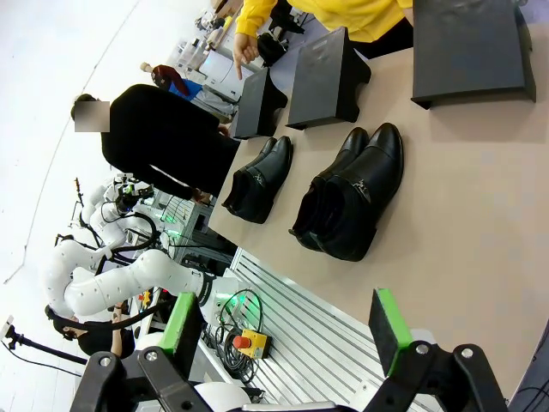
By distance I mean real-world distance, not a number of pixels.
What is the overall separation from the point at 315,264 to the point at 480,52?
506 millimetres

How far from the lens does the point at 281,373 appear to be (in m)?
0.79

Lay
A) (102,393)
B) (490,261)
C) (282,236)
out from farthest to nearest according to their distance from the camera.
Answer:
(282,236) > (490,261) > (102,393)

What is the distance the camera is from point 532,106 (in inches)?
12.98

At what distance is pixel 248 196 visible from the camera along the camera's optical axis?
85.1 cm

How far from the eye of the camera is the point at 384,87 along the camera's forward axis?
0.64 meters

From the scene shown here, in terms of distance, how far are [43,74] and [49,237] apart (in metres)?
2.69

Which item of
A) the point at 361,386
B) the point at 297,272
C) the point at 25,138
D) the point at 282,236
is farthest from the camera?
the point at 25,138

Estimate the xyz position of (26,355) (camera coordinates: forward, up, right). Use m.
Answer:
(2.258, -1.520, -2.635)

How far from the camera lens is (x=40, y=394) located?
215.4 centimetres

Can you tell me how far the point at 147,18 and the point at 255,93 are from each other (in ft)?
14.83

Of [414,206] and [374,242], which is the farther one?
[374,242]

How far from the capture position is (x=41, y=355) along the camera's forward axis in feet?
7.97

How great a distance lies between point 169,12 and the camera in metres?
4.18

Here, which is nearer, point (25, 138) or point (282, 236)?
point (282, 236)

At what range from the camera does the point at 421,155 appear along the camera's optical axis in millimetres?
498

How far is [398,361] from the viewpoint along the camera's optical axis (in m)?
0.09

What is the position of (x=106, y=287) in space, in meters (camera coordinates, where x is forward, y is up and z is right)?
(0.839, -0.230, -0.517)

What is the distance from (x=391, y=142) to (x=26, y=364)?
3.89m

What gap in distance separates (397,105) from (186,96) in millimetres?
4345

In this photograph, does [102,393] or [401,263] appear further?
[401,263]

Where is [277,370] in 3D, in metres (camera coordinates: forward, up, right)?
(0.810, -0.452, 0.007)

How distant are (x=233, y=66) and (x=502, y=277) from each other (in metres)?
4.33
